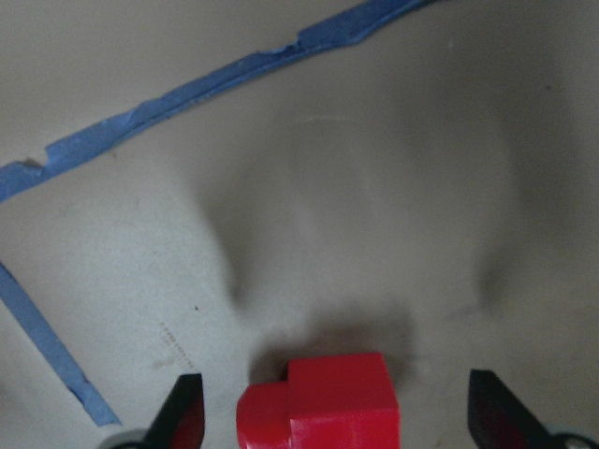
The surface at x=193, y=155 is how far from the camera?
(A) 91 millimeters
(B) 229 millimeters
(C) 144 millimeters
C

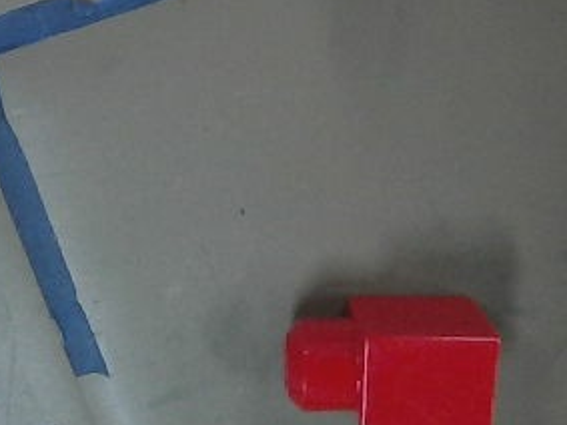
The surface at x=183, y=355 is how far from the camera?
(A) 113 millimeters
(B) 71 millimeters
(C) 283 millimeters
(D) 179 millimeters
C

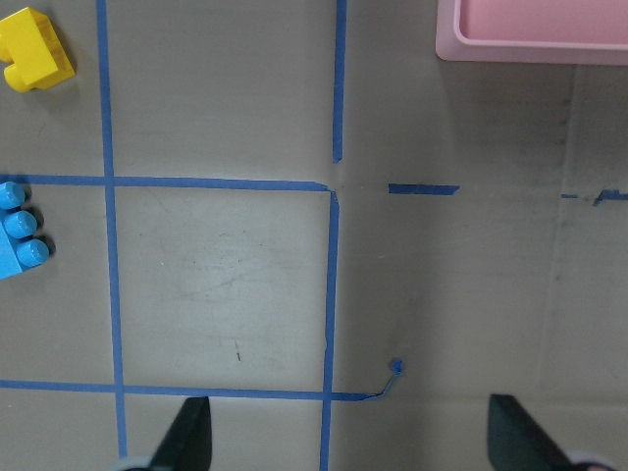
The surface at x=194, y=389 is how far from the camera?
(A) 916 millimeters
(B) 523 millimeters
B

